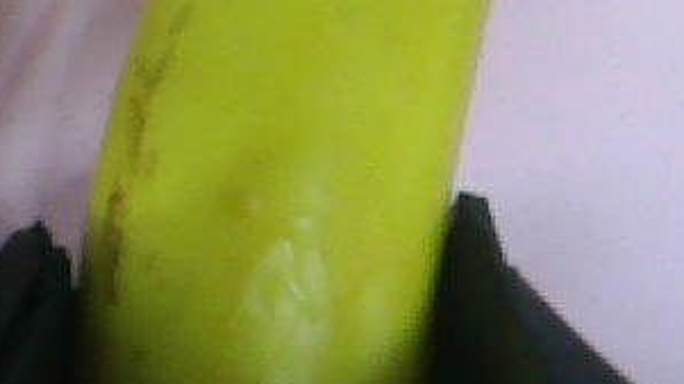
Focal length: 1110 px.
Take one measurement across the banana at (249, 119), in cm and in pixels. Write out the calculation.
Real size ≈ 3.7 cm
Edge pixels: (115, 102), (457, 147)
Size in the image = √((457 − 115)² + (147 − 102)²) = 345 px
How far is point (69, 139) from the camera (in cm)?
14.3
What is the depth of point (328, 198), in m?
0.11
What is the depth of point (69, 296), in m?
0.12
